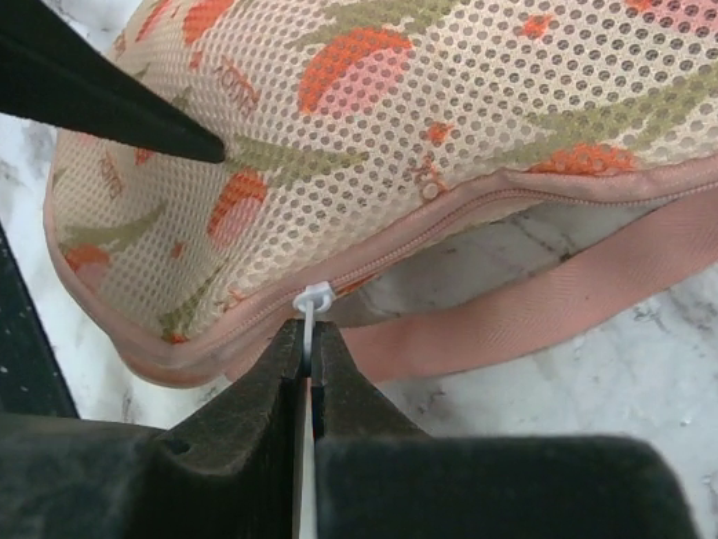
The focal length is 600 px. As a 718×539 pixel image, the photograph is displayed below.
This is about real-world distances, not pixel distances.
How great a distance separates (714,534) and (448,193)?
11.7 centimetres

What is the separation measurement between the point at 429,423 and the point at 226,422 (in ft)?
0.407

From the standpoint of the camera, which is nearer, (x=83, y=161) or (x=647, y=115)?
(x=647, y=115)

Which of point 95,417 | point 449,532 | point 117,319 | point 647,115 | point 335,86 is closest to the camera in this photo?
point 449,532

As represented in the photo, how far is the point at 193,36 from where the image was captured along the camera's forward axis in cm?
16.2

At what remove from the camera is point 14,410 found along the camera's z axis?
0.285 metres

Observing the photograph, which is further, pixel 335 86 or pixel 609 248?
pixel 609 248

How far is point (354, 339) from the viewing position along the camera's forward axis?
0.679 feet

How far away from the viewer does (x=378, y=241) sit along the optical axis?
137 millimetres

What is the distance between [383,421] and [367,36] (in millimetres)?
95

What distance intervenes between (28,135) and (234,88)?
208 millimetres

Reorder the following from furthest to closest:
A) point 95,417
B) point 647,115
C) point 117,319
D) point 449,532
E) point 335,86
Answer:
1. point 95,417
2. point 117,319
3. point 335,86
4. point 647,115
5. point 449,532

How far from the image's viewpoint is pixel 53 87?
0.403 ft

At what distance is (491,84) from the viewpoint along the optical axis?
131 millimetres

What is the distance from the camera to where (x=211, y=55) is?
0.158 m

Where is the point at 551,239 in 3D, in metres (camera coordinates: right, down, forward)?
(0.059, -0.009, 0.185)

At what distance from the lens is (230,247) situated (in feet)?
0.490

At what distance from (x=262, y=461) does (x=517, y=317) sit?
13.5 centimetres

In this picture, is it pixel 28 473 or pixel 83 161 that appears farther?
pixel 83 161

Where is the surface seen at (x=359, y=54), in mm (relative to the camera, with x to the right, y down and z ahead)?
(0, -51, 141)

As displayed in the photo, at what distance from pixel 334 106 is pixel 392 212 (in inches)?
1.17

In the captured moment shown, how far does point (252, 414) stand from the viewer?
3.41 inches

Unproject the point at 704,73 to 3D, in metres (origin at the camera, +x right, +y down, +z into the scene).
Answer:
(0.068, -0.038, 0.118)
